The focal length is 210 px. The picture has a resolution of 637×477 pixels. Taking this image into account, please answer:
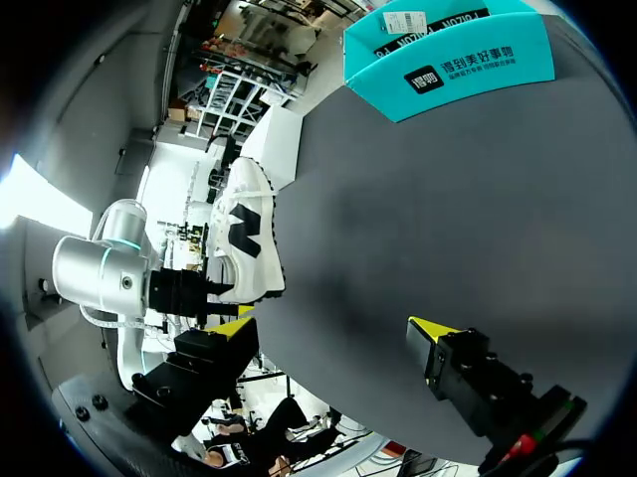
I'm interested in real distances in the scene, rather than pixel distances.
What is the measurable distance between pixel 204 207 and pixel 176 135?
7.544 ft

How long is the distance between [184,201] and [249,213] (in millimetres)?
4706

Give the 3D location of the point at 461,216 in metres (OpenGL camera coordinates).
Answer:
(0.201, 0.045, -0.280)

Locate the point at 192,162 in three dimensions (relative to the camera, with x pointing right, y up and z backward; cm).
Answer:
(-328.8, 193.4, -382.5)

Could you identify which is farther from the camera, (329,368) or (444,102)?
(329,368)

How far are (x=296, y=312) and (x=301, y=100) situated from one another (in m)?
3.275

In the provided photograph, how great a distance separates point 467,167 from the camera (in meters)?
0.273

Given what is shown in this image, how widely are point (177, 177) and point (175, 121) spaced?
150.2cm

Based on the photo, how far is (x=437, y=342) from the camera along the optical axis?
7.0cm

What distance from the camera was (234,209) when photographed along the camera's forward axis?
0.340 metres

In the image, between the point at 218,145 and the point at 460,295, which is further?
the point at 218,145

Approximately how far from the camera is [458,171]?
0.285 meters

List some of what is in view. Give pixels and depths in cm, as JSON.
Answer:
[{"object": "sneaker", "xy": [248, 239], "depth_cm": 33.6}]

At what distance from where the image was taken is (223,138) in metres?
3.133

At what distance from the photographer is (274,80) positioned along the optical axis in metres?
2.476

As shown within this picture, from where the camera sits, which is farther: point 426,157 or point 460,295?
point 426,157

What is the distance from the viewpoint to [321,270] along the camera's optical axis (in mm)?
529

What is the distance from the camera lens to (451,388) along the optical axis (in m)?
0.051
